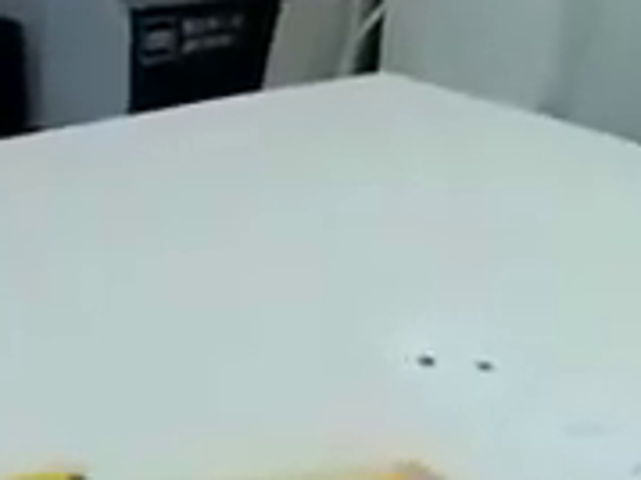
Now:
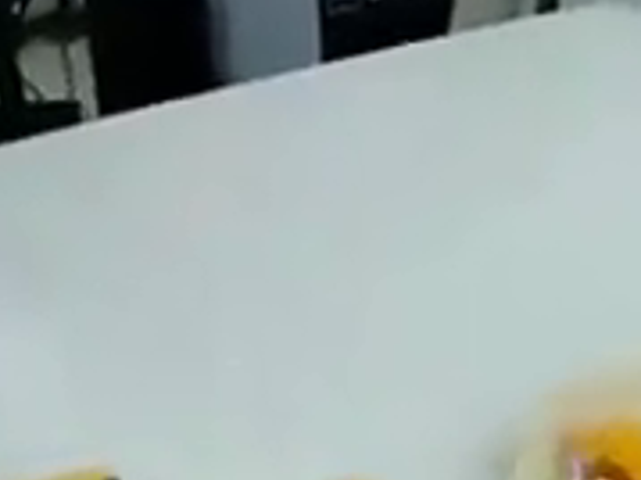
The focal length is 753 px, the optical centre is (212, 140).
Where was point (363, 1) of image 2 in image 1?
[177, 51]
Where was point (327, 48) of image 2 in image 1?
[136, 97]
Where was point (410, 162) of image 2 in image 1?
[119, 236]
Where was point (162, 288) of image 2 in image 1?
out of view
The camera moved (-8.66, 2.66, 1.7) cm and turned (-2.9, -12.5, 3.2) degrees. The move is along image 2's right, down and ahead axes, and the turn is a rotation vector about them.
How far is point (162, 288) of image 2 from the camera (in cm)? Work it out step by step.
Match in image 1: out of view, so can't triangulate
Depth by eye ≈ 39.8 cm
